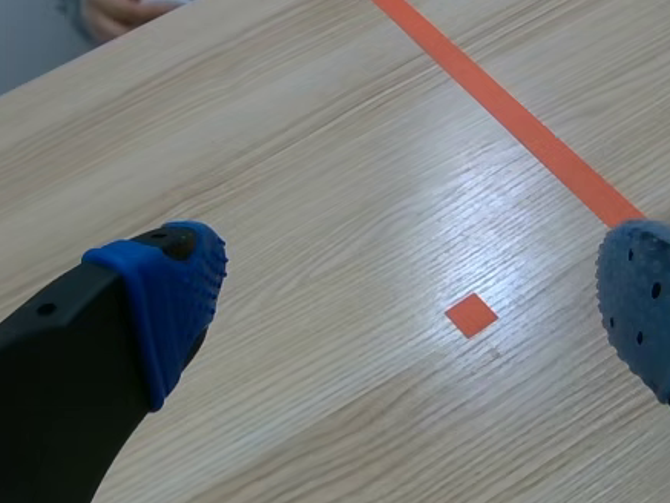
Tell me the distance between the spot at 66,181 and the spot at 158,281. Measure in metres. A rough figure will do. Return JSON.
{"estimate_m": 0.39}

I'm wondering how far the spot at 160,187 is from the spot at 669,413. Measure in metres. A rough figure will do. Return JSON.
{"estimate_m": 0.33}

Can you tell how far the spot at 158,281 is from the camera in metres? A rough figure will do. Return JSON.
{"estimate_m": 0.10}

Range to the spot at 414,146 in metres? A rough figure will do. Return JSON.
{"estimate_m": 0.38}

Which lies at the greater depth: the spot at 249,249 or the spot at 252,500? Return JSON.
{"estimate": "spot at 249,249"}

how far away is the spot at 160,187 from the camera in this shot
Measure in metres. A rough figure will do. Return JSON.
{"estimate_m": 0.42}

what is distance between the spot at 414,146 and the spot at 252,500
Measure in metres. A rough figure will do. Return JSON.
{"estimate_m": 0.23}

